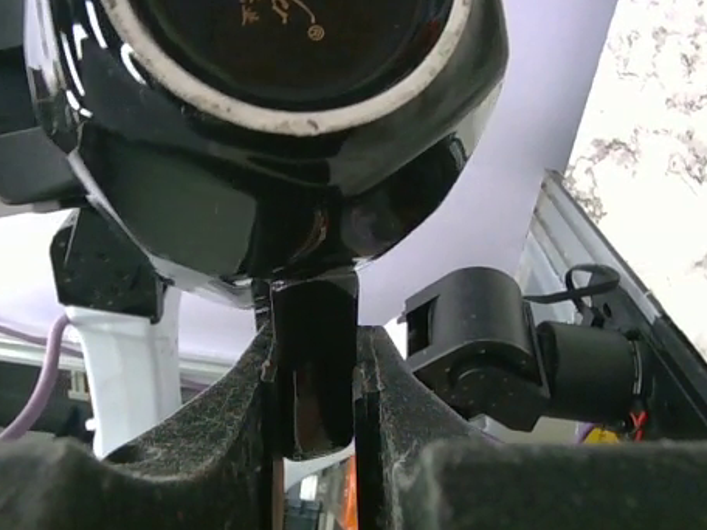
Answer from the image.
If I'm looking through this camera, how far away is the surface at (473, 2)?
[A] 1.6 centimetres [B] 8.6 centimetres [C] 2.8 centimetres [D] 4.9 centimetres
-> B
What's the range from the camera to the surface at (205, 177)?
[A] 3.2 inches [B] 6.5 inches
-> A
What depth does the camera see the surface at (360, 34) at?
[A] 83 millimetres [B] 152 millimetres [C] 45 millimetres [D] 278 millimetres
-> A
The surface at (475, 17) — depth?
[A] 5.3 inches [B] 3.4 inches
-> B
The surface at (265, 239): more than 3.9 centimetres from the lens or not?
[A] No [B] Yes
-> B
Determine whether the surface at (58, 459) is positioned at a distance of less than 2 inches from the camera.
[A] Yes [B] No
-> A
